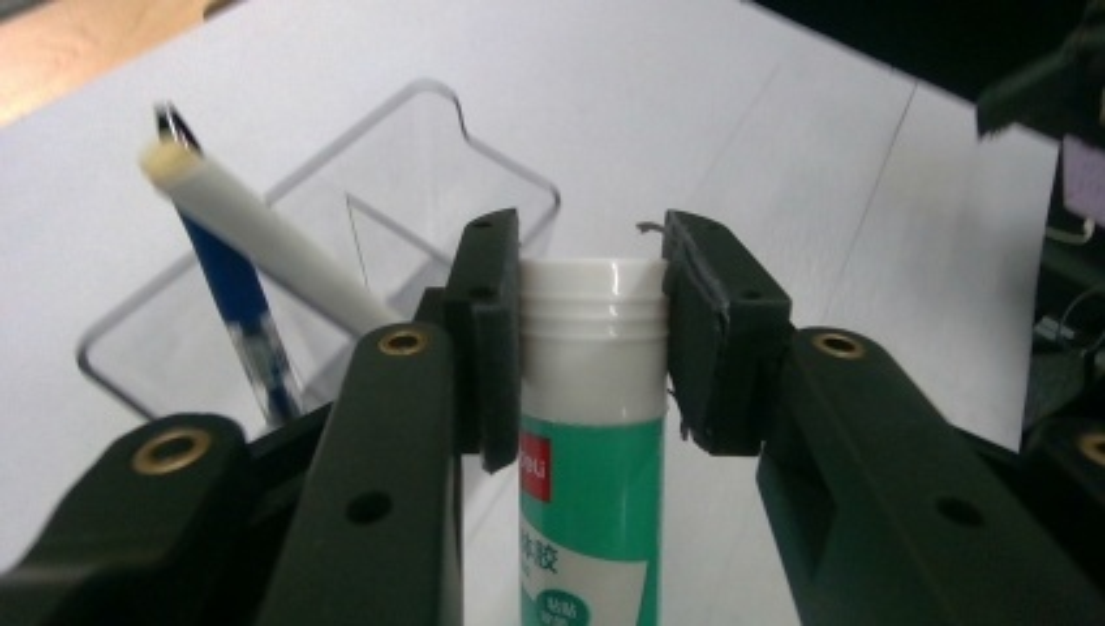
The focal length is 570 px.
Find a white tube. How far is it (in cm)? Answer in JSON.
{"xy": [209, 194], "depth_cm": 12.4}
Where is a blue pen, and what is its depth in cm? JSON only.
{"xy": [228, 269], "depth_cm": 14.3}
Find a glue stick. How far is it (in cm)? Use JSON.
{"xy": [592, 301], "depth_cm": 9.8}
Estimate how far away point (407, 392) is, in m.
0.07
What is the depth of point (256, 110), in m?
0.30
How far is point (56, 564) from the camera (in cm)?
4.7
